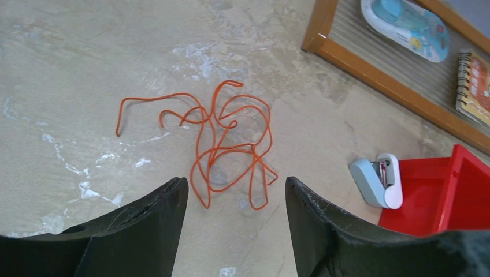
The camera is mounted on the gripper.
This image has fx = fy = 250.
Cropping away the half of the image without the stapler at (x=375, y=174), which half would be kept, right or left? Return JSON.
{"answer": "right"}
To grab the notebook, should the gripper head left or right in the camera's view? Return JSON.
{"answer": "right"}
Between the stapler and the image centre, which has the larger pixel x-coordinate, the object or the centre? Return JSON.
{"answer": "the object"}
Which side should I shove the notebook from, left or right, so it slides out of the frame across the closer side edge? Return JSON.
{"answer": "left"}
